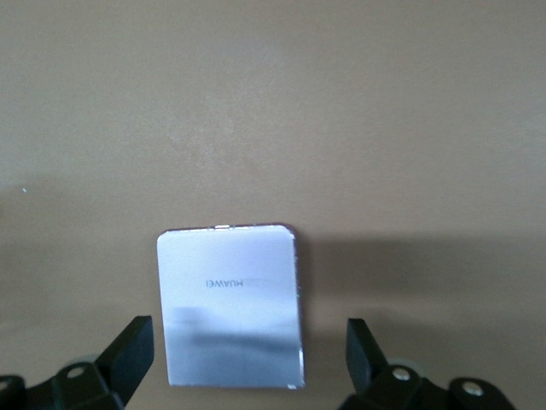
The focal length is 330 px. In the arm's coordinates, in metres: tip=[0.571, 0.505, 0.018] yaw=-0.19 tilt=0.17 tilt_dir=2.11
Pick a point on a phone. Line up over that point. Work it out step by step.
Phone: pixel (231, 302)
Where the gripper would land: (257, 319)
Offset right in the image ≈ -0.014 m
Offset up in the image ≈ 0.009 m
Image right, in the arm's axes = (cos(yaw), sin(yaw)) = (cos(-0.19), sin(-0.19)) = (0.982, -0.189)
Image up, in the arm's axes = (-sin(yaw), cos(yaw)) = (0.189, 0.982)
Move = offset right × image right + offset up × image up = -0.014 × (0.982, -0.189) + 0.009 × (0.189, 0.982) = (-0.012, 0.011) m
New position = tip + move = (0.571, 0.505) + (-0.012, 0.011) = (0.559, 0.516) m
Length of the move = √((-0.012)² + 0.011²) = 0.016 m
Lined up before moving (within 0.02 m)? 0.016 < 0.02, so yes
